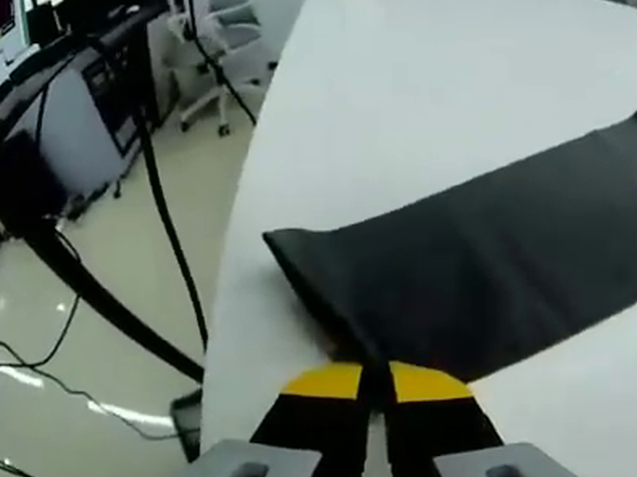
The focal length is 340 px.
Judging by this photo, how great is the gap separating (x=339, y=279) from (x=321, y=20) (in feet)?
1.59

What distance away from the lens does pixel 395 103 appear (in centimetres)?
25.9

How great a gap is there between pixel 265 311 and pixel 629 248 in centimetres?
19.8

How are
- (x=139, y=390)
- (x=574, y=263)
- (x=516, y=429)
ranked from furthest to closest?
(x=139, y=390) > (x=574, y=263) > (x=516, y=429)

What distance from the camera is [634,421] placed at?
3.23 inches

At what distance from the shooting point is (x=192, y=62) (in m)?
1.56

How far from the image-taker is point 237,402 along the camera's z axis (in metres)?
0.14

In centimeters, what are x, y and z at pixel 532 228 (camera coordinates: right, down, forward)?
(11.2, -0.4, 15.5)

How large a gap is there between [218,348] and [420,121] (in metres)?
0.20

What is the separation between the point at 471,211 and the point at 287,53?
32.1cm

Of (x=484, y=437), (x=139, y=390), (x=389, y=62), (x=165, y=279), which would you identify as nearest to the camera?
(x=484, y=437)

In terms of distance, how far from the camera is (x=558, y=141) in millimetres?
198

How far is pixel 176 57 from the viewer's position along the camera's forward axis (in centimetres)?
167.2

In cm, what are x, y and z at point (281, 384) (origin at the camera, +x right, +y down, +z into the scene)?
(-1.8, 6.2, 13.7)

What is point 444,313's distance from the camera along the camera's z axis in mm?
139

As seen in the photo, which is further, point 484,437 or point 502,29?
point 502,29

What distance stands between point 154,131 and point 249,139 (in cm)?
82.8

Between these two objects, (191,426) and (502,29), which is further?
(191,426)

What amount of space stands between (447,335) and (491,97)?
21.8 centimetres

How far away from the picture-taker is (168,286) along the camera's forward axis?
1.21m

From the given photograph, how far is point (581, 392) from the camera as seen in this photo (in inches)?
3.97

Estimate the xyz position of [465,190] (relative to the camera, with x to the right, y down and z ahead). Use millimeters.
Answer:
(84, -27, 183)

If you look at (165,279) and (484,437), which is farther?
(165,279)
